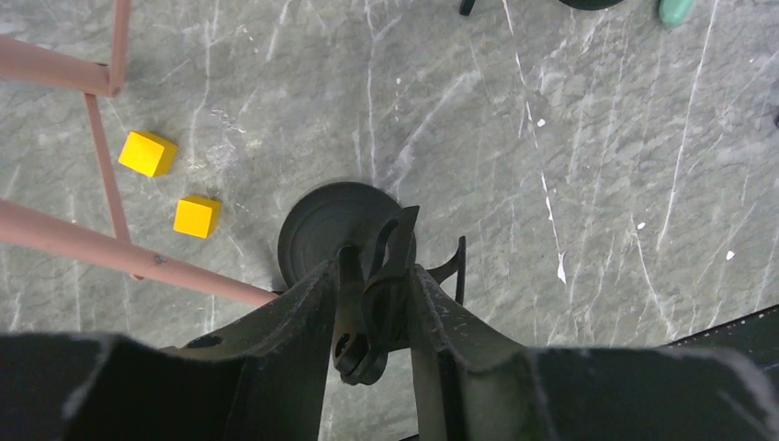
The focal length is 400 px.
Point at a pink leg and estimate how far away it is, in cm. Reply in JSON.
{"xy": [30, 229], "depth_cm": 13.8}
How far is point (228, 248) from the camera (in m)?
0.329
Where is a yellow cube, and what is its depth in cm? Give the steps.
Location: (147, 153)
Opposite edges: (140, 171), (155, 135)
Size in the image = sqrt((155 - 140)**2 + (171 - 135)**2) = 39 px
Physical size ~ 2.9 cm
Depth = focal length * physical size / size in the image = 400 * 2.9 / 39 = 29.7 cm
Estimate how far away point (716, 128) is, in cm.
36.0
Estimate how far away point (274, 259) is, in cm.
33.6
